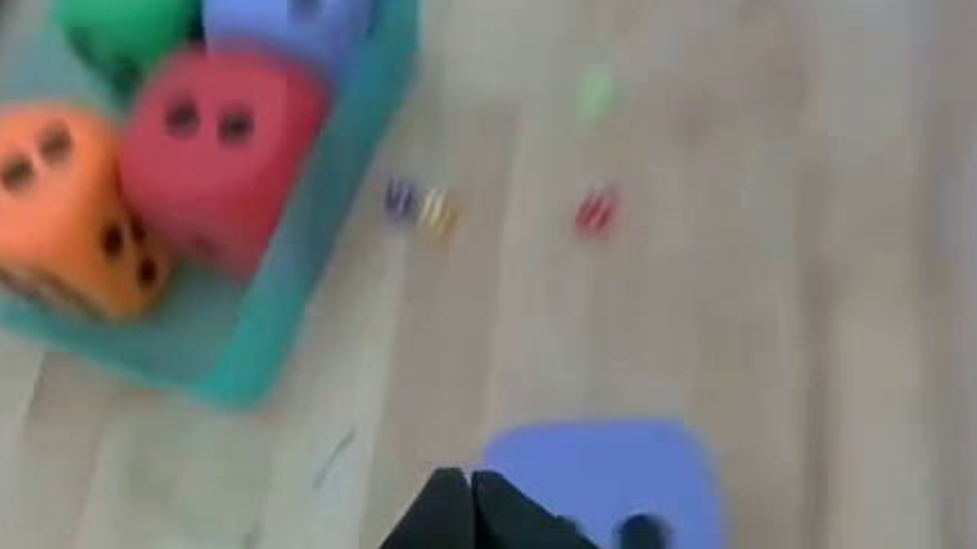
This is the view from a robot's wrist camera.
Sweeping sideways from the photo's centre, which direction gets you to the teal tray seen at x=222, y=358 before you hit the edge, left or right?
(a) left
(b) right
a

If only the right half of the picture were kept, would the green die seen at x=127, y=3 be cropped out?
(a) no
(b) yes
b

